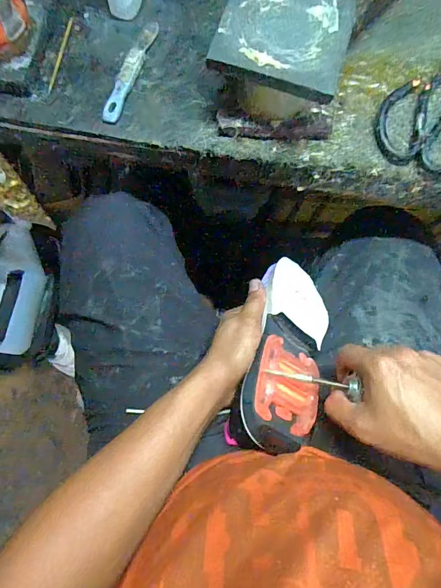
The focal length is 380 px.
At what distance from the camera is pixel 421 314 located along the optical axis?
437mm

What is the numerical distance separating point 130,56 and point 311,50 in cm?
20.0

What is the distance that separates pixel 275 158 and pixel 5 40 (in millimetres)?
291

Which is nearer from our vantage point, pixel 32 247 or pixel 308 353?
pixel 308 353

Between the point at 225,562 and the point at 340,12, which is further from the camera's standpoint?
the point at 340,12

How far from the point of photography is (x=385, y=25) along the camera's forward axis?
1.368 feet

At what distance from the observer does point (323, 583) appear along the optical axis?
8.79 inches

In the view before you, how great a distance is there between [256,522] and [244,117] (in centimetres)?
36.3

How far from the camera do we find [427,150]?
0.376 m

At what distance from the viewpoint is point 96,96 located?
395 millimetres

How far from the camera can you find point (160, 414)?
0.345 metres

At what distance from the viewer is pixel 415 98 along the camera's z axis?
39.4cm

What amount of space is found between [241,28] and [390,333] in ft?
1.121

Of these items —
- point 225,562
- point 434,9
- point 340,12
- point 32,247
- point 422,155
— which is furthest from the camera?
point 32,247

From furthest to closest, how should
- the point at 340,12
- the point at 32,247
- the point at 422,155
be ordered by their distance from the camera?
the point at 32,247, the point at 422,155, the point at 340,12

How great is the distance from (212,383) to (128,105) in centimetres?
30.1

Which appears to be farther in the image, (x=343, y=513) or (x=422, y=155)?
(x=422, y=155)

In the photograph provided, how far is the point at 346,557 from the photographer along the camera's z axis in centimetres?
24.3

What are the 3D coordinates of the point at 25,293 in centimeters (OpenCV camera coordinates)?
(-39.4, -0.2, 76.0)

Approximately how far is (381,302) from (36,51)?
469 mm

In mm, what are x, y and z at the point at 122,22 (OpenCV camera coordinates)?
(-109, -303, 420)

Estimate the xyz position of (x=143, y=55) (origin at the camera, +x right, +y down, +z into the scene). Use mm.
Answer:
(-84, -260, 410)

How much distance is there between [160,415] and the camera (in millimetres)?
344
